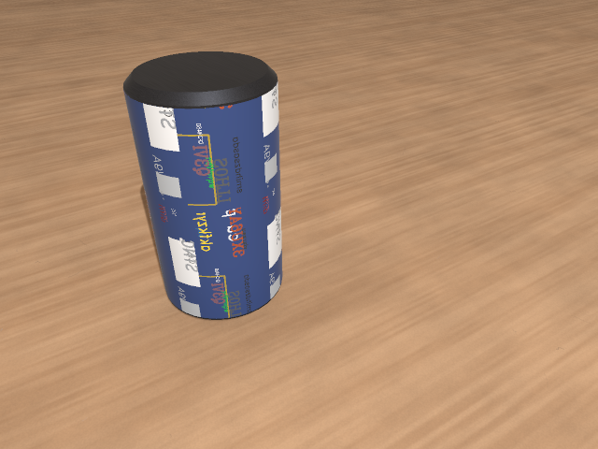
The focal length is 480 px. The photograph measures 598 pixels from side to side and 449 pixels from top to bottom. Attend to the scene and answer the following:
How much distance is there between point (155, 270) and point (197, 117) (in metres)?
0.130

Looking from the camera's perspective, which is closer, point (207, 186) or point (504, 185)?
point (207, 186)

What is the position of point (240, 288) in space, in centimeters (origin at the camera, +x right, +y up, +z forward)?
(-2.9, -3.2, 23.8)

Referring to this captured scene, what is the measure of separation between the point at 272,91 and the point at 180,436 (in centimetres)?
14.8

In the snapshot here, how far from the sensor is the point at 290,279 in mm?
278

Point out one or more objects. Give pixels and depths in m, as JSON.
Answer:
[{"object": "can", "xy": [211, 178], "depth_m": 0.199}]

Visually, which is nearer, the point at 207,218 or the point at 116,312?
the point at 207,218

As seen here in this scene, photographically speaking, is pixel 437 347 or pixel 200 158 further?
pixel 437 347

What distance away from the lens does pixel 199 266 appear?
0.742 feet

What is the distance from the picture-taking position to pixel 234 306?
24.2 cm

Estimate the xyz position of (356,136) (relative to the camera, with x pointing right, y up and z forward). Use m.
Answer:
(0.053, 0.082, 0.443)

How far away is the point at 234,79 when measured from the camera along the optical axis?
194mm

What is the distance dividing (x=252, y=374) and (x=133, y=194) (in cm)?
19.2

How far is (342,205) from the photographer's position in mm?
344

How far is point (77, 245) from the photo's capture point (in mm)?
305

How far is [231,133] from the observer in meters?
0.191

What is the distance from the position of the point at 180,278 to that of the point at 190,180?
0.059m

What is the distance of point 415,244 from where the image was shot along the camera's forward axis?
30.6cm
